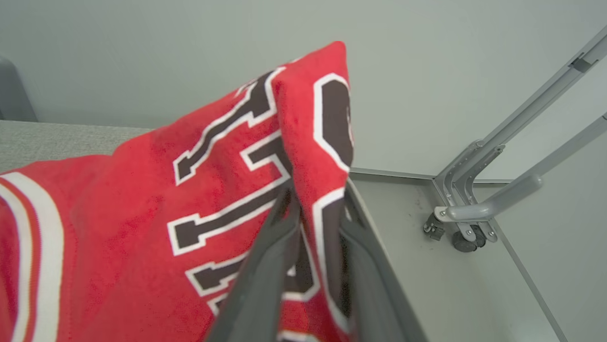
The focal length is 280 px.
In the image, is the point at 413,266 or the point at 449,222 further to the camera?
the point at 449,222

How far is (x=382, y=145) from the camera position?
0.659m

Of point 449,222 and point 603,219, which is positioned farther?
point 449,222

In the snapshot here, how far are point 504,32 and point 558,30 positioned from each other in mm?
115

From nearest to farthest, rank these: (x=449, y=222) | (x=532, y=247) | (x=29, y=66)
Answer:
(x=29, y=66)
(x=532, y=247)
(x=449, y=222)

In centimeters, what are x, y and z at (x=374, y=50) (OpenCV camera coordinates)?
(11.9, -20.2, 45.8)

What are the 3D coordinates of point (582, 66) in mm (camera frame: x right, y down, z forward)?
(568, -213, 511)

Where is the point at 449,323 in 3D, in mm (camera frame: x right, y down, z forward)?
(321, 336, 586)

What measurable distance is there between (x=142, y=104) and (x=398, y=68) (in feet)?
1.469

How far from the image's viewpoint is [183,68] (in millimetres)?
433

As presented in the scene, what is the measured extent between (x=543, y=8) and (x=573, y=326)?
0.633 meters

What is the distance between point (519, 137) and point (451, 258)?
0.352 meters

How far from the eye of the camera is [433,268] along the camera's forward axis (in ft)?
2.156

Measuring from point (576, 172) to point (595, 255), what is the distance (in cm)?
17.1

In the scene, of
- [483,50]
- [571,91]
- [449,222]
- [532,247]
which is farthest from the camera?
[449,222]

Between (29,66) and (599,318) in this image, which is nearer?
(29,66)

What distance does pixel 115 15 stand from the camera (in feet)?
1.177

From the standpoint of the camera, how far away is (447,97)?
56.4 centimetres

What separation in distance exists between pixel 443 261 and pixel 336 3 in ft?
2.063

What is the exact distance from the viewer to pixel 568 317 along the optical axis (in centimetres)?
53.6

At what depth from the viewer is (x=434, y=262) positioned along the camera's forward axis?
66.8 cm

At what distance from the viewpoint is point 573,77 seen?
53.1cm

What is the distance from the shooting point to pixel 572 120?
645mm
